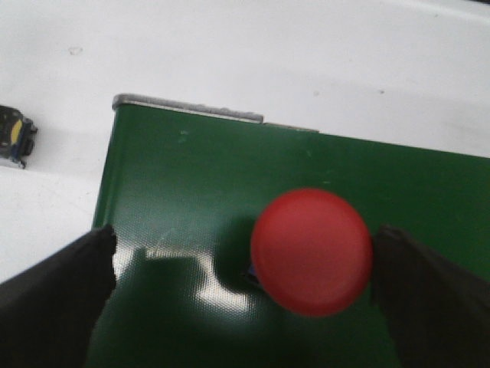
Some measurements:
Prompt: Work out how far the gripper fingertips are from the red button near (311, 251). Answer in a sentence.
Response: From the end effector fingertips to the red button near (311, 251) it is 0.022 m.

